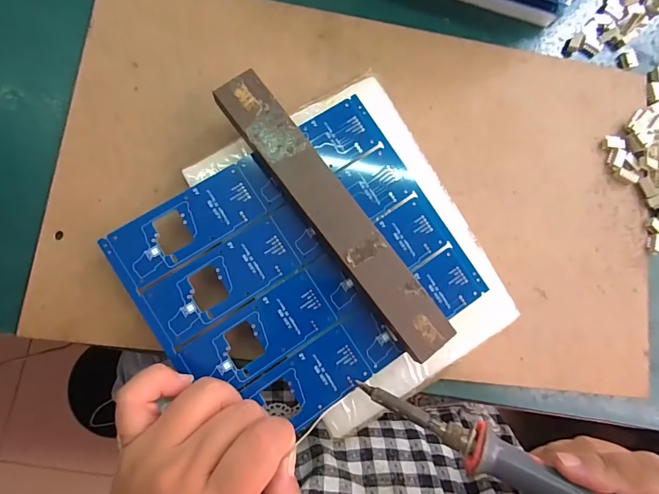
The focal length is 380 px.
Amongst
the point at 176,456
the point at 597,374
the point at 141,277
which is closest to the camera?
the point at 176,456

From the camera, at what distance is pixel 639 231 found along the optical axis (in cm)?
30.3

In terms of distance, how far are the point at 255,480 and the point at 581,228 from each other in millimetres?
293

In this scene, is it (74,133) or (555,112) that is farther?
(555,112)

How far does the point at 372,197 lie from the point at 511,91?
15.7 centimetres

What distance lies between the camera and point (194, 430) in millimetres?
183

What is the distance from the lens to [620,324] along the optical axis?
0.958 feet

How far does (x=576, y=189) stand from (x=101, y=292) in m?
0.358

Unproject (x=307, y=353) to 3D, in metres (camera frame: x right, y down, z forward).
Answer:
(-0.014, 0.066, 0.238)

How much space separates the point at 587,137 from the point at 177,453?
14.19 inches

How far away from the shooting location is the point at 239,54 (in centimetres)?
28.3

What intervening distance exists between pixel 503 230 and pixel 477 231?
0.072 feet

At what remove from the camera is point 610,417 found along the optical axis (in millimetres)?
278

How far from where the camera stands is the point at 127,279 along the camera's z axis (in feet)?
0.754

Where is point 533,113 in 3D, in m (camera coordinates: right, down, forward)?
(0.164, -0.107, 0.306)

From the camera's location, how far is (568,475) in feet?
0.605

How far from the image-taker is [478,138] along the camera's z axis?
299mm

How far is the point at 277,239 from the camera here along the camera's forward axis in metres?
0.245

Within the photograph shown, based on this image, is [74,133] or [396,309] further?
[74,133]

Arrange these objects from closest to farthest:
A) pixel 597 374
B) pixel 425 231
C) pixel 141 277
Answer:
1. pixel 141 277
2. pixel 425 231
3. pixel 597 374

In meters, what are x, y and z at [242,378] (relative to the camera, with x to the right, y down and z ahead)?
(-0.052, 0.080, 0.230)

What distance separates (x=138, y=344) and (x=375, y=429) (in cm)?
17.5

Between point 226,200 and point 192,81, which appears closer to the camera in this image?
point 226,200
